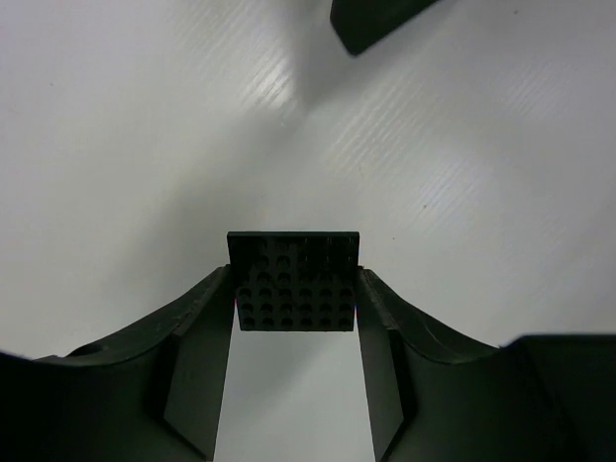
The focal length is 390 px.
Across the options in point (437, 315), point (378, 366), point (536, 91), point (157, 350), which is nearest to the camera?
point (157, 350)

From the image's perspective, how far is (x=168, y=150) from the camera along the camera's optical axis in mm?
213

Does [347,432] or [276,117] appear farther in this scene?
[347,432]

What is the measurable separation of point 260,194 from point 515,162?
15.5cm

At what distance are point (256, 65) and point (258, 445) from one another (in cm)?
24.5

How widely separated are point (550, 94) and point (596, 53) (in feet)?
0.11

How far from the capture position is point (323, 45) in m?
0.21

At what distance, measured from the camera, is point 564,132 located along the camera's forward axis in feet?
0.76

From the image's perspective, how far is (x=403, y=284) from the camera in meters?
0.25

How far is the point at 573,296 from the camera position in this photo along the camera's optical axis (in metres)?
0.26

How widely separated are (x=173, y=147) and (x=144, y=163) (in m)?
0.02

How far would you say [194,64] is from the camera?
0.668 feet

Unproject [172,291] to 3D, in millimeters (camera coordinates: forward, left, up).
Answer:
(234, 81, -36)

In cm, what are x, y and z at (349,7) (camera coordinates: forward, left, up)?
(9.8, -1.0, 5.7)

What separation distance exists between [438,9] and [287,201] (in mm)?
133

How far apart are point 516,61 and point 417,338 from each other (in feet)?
0.68

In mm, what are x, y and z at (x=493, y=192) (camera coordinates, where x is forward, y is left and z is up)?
(237, -115, 24)

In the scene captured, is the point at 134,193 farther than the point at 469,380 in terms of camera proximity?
Yes

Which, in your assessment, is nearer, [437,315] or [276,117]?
[276,117]

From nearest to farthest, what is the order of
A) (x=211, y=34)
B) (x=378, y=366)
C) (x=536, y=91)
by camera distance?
(x=378, y=366)
(x=211, y=34)
(x=536, y=91)

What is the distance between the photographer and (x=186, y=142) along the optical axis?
213 millimetres

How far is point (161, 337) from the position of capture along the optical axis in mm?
82

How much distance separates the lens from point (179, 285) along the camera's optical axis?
0.23 m
